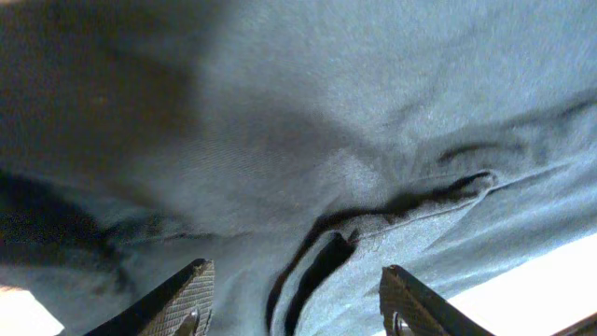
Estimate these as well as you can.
Q: What would it take, sideways and vertically, for the arm to point at the dark fabric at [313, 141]?
A: 0.7 cm right, then 2.7 cm up
Q: Find the depth of the dark fabric.
A: 12.6 cm
